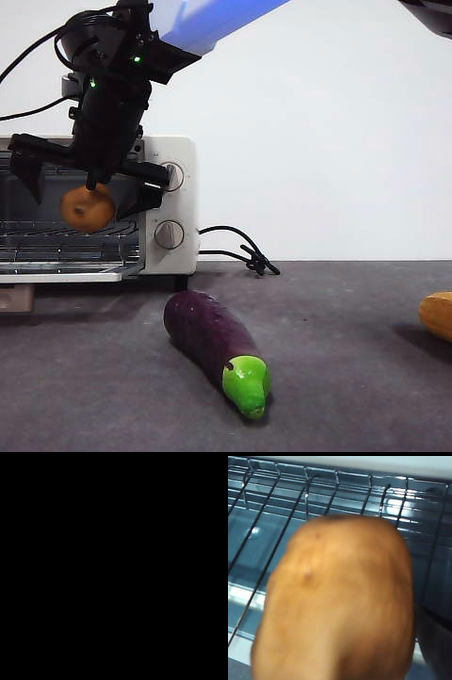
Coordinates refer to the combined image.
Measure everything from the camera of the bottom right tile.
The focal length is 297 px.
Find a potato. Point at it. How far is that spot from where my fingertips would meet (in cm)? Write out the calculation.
Where the fingertips would meet: pixel (317, 611), depth ≈ 13.4 cm
Potato: pixel (339, 608), depth ≈ 8.9 cm
Forward = object depth - fingertip depth = 8.9 - 13.4 = -4.5 cm
Right of the fingertips ≈ 0.7 cm
Down from the fingertips ≈ -1.0 cm
Straight-line distance = √(forward² + right² + down²) = √((-4.5)² + 0.7² + (-1.0)²) = 4.7 cm
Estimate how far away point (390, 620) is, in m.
0.094
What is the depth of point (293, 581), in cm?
9.7
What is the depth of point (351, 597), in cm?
9.1
